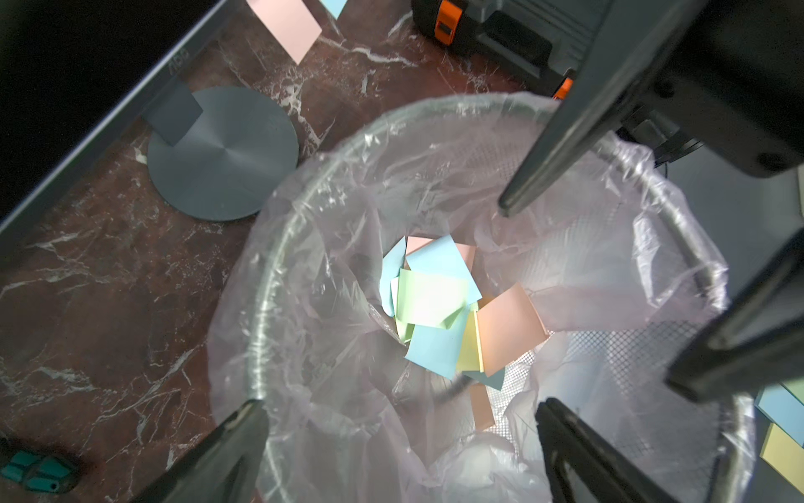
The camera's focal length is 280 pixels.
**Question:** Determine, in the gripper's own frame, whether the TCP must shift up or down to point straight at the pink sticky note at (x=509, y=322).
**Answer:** It's down.

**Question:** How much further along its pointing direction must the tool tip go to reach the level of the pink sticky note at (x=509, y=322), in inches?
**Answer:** 5.5 in forward.

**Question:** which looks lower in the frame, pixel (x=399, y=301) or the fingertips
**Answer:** The fingertips are lower in the frame.

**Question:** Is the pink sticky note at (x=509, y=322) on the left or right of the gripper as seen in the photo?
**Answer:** Should be right.

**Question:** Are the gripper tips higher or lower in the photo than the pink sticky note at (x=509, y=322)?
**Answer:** The gripper tips are lower in the photo.

